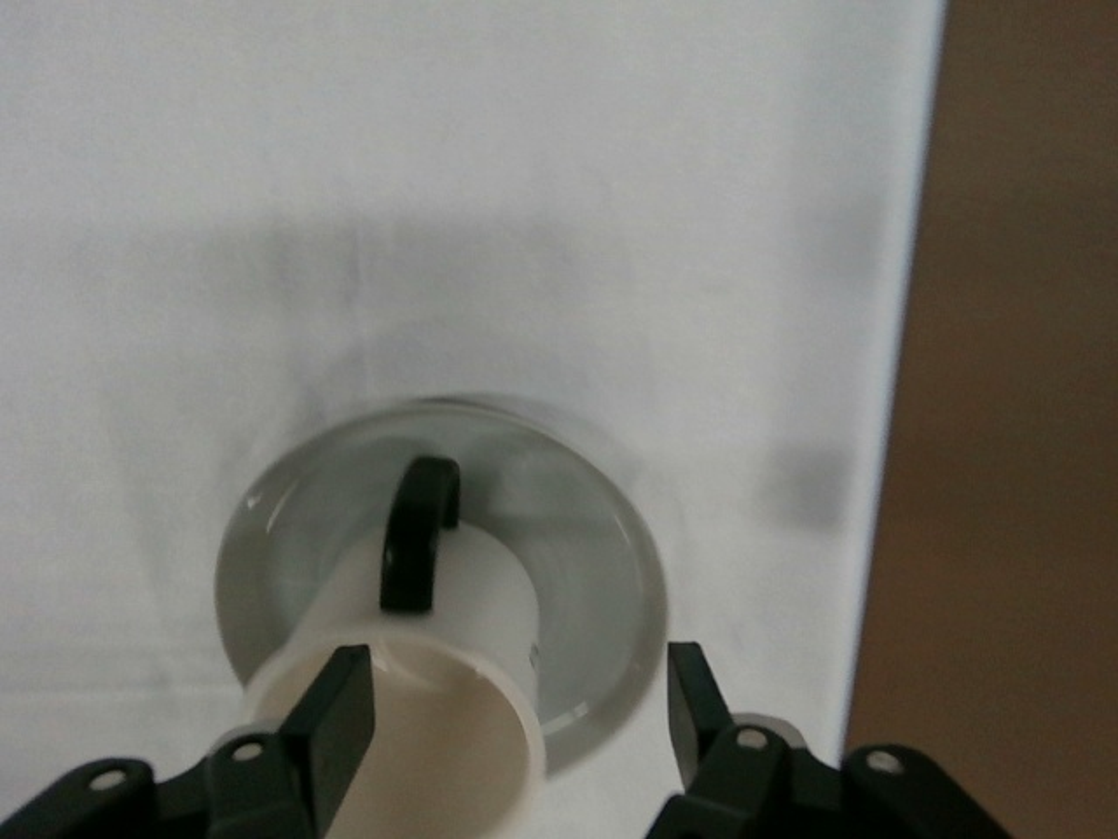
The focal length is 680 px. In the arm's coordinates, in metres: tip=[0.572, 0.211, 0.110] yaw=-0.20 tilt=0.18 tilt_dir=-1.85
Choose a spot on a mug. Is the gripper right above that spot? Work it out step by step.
Mug: at (474, 602)
Where the gripper would land: (536, 497)
Error right in the image ≈ -0.020 m
Error up in the image ≈ -0.021 m
Image right, in the arm's axes = (cos(yaw), sin(yaw)) = (cos(-0.20), sin(-0.20)) = (0.980, -0.199)
Image up, in the arm's axes = (-sin(yaw), cos(yaw)) = (0.199, 0.980)
Move = error right × image right + error up × image up = -0.020 × (0.980, -0.199) + (-0.021) × (0.199, 0.980) = (-0.024, -0.017) m
New position = tip + move = (0.572, 0.211) + (-0.024, -0.017) = (0.548, 0.194) m
Length of the move = √((-0.024)² + (-0.017)²) = 0.029 m
Lined up (within 0.02 m)? 0.029 ≥ 0.02, so no
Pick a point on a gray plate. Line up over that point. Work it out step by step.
Gray plate: at (593, 544)
Where the gripper would land: (536, 497)
Error right in the image ≈ 0.023 m
Error up in the image ≈ -0.021 m
Image right, in the arm's axes = (cos(yaw), sin(yaw)) = (cos(-0.20), sin(-0.20)) = (0.980, -0.199)
Image up, in the arm's axes = (-sin(yaw), cos(yaw)) = (0.199, 0.980)
Move = error right × image right + error up × image up = 0.023 × (0.980, -0.199) + (-0.021) × (0.199, 0.980) = (0.018, -0.025) m
New position = tip + move = (0.572, 0.211) + (0.018, -0.025) = (0.590, 0.186) m
Length of the move = √(0.018² + (-0.025)²) = 0.031 m
Lined up to begin with (within 0.02 m)? 0.031 ≥ 0.02, so no
